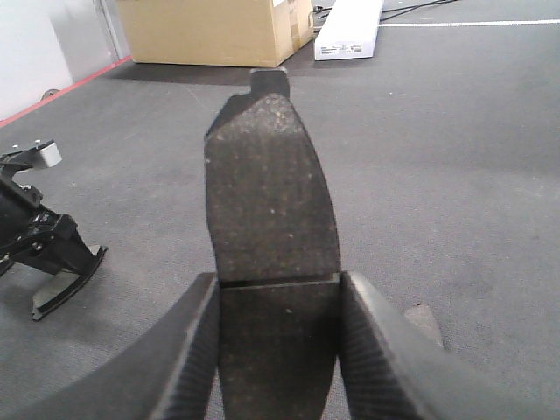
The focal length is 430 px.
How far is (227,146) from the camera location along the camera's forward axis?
0.118 m

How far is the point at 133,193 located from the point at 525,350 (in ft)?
1.734

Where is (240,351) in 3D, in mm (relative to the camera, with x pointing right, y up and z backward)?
(-11, -42, -118)

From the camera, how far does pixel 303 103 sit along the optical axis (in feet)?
2.803

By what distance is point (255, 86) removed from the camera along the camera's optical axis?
122mm

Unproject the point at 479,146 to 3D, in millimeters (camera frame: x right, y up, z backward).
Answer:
(295, 74, -641)

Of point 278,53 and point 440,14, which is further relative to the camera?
point 440,14

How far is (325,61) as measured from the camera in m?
1.045

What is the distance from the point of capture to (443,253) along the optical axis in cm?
46.7

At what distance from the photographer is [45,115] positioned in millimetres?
979

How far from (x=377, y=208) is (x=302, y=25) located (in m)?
0.757

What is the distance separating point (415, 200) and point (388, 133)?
7.56 inches

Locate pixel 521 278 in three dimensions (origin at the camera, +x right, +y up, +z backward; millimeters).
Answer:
(237, -81, -425)

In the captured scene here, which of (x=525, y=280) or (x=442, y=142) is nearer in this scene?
(x=525, y=280)

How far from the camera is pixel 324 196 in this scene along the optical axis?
12.0cm

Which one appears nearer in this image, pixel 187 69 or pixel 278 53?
pixel 278 53

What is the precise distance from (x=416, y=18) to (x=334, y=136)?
746 mm

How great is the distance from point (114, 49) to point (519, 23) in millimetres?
1129

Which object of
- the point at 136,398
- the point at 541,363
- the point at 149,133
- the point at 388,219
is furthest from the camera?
the point at 149,133

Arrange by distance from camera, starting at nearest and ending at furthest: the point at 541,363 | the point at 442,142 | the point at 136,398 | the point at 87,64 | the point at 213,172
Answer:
the point at 136,398, the point at 213,172, the point at 541,363, the point at 442,142, the point at 87,64

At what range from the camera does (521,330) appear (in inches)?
14.90

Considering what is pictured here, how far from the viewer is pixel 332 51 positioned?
103.2cm

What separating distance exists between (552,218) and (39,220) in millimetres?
545
